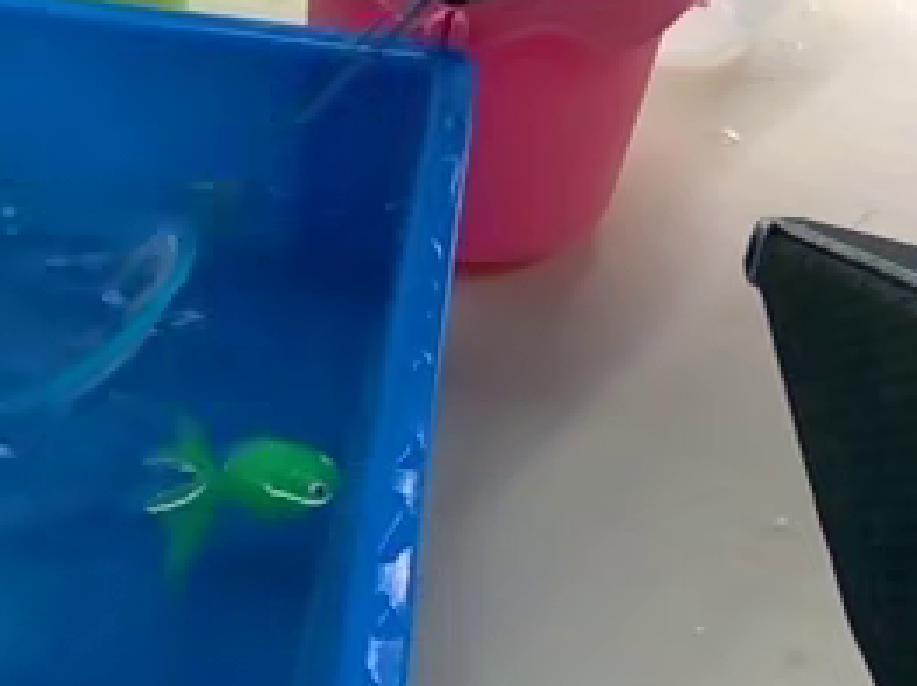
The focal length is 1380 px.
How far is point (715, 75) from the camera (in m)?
0.473
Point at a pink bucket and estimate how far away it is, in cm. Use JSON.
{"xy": [561, 47], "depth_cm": 31.2}
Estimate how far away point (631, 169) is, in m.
0.424
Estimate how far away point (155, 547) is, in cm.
27.2
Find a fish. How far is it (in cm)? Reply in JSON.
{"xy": [274, 477], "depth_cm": 28.4}
